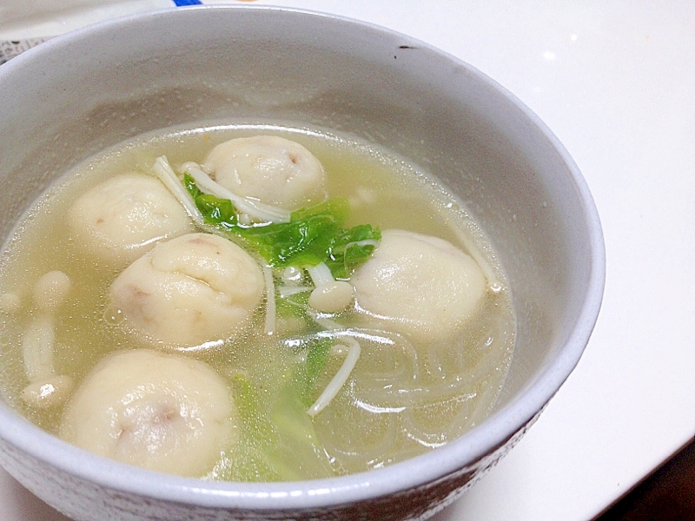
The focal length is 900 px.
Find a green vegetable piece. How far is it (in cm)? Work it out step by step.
Pixel: (297, 233)
Endpoints: (198, 208), (372, 252)
Size in the image = √((372 − 198)² + (252 − 208)²) = 179 px
Actual size ≈ 5.2 cm
Depth = focal length × actual size ÷ size in the image = 900 × 5.2 ÷ 179 = 26.1 cm
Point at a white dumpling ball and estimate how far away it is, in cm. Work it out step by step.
Pixel: (152, 413)
Endpoints: (67, 405), (234, 422)
Size in the image = √((234 − 67)² + (422 − 405)²) = 168 px
Actual size ≈ 3.9 cm
Depth = focal length × actual size ÷ size in the image = 900 × 3.9 ÷ 168 = 20.9 cm
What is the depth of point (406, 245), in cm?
25.4
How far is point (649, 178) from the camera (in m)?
0.315
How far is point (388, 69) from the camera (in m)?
0.266
